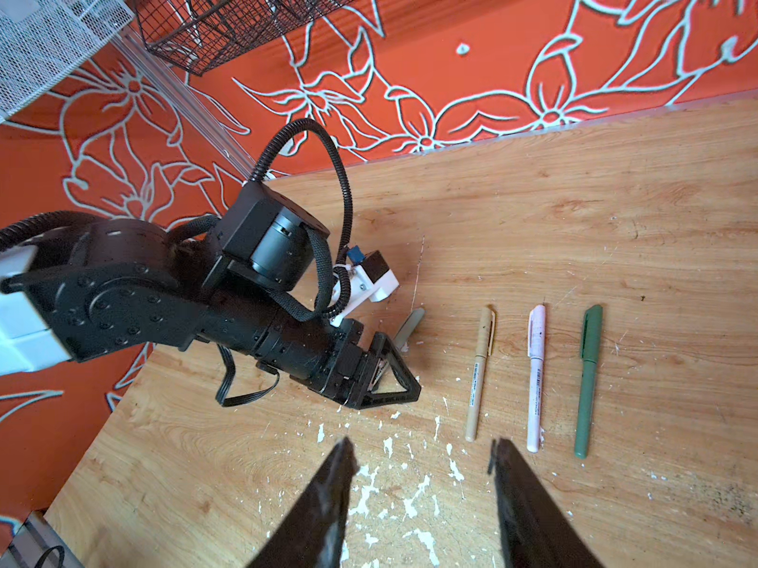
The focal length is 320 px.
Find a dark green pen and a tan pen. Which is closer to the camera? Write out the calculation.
Dark green pen: pixel (596, 312), depth ≈ 32.6 cm
Tan pen: pixel (485, 328), depth ≈ 36.7 cm
Comparison: 32.6 < 36.7
Closer to the camera: dark green pen
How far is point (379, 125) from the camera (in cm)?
63.5
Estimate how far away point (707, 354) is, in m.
0.280
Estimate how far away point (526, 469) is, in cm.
7.9
